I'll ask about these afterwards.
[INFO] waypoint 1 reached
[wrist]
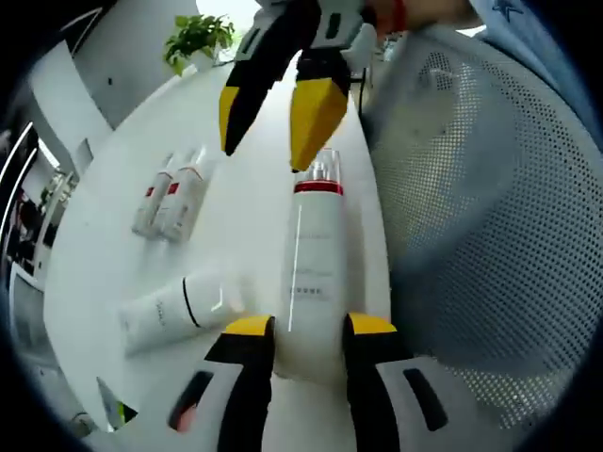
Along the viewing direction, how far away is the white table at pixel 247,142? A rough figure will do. 24 cm
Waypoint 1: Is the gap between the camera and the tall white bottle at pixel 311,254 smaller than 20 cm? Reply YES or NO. YES
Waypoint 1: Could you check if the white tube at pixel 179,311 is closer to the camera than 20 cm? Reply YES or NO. YES
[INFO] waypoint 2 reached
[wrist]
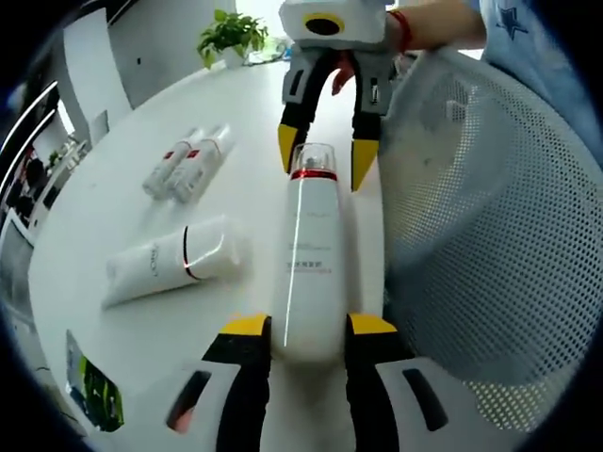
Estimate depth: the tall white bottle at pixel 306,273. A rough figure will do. 10 cm
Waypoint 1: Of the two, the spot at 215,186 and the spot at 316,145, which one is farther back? the spot at 215,186
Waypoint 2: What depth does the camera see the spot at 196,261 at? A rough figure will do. 12 cm
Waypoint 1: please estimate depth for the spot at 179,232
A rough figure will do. 17 cm
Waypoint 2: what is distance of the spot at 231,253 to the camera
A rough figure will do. 13 cm
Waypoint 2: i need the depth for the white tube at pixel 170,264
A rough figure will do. 12 cm
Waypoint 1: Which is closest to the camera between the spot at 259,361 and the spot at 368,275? the spot at 259,361
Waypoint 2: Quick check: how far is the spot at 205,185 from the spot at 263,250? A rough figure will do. 11 cm
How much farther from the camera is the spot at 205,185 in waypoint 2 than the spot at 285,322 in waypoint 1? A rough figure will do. 11 cm
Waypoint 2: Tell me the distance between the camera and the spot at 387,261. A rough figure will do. 15 cm
